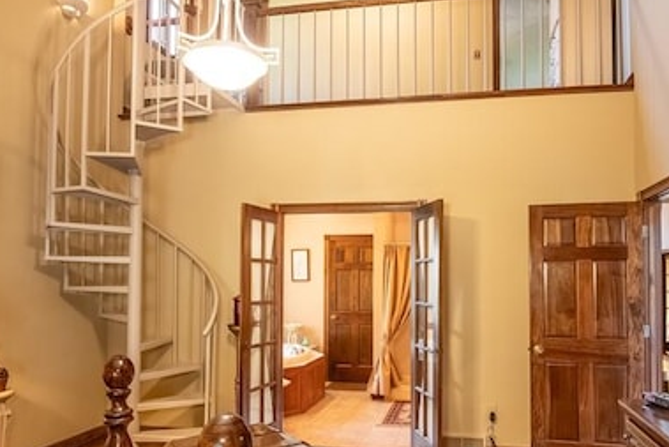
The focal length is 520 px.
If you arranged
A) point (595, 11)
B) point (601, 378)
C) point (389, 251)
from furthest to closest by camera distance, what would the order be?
point (389, 251) → point (595, 11) → point (601, 378)

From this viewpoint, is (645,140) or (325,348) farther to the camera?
(325,348)

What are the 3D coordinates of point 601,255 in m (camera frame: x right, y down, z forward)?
(1.99, 0.24, 3.69)

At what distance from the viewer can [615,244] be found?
3.67 m

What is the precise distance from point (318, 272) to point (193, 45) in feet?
16.0

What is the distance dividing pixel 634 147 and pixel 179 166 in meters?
3.80

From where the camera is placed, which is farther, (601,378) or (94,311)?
(94,311)

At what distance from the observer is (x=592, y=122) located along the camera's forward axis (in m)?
3.96

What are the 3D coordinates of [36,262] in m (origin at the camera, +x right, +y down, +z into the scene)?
(-2.16, 0.30, 3.92)

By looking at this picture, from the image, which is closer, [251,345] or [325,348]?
[251,345]

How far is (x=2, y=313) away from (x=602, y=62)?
4964 millimetres

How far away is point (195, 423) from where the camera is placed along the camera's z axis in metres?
4.58

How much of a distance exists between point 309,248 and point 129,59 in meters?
3.40

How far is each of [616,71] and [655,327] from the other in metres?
2.19

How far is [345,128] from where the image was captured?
4.47m

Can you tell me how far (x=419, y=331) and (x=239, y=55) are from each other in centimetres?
250

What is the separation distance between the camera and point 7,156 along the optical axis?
12.3 feet

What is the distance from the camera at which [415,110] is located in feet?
14.2

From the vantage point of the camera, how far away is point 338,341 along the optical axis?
7.08m

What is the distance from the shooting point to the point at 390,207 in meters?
4.29

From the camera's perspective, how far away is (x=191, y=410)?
180 inches

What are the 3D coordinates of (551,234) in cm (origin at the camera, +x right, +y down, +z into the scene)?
(166, 9, 382)

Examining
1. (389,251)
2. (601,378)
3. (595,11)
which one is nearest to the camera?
(601,378)
